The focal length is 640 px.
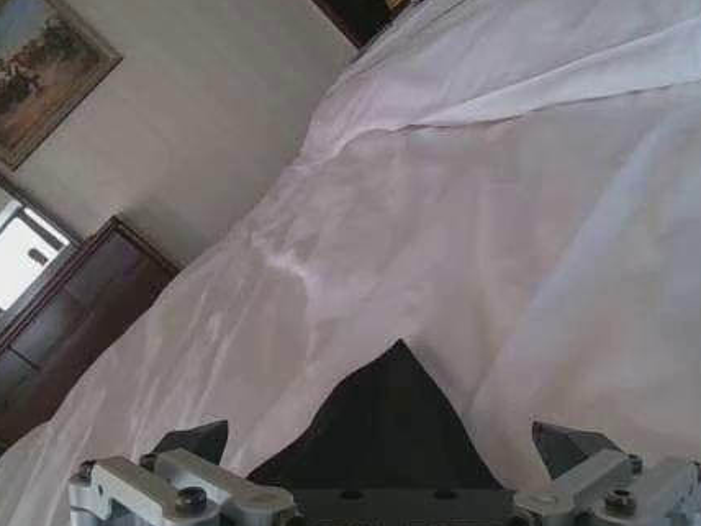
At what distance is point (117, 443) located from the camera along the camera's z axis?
0.797 m

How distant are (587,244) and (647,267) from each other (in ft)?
0.155

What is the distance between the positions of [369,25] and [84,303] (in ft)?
6.759

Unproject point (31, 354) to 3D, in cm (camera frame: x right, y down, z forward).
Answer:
(-144.9, 42.0, 289.7)

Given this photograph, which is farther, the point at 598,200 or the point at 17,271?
the point at 17,271

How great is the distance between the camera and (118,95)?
10.932ft

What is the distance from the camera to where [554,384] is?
291 mm

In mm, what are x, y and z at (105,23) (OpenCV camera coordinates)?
(-1239, -1210, 3282)

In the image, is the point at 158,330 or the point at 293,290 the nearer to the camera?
the point at 293,290

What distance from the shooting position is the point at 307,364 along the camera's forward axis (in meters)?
0.490

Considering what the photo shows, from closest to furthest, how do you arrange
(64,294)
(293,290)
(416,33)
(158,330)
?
(293,290)
(416,33)
(158,330)
(64,294)

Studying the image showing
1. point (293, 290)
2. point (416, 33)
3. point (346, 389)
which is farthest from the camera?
point (416, 33)

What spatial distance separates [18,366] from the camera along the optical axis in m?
2.885

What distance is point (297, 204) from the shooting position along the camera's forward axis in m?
1.111

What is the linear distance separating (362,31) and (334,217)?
117.40 inches

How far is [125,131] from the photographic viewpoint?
3.359 m

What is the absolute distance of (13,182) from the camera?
3.218 metres

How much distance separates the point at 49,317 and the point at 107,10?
1.575 metres

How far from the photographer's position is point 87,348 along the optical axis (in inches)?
116.46

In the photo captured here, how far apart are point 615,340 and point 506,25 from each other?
0.421m

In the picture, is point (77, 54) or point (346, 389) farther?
point (77, 54)

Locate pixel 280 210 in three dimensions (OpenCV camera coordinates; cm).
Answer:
(-13.2, -9.9, 123.2)

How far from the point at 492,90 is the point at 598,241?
0.966 ft
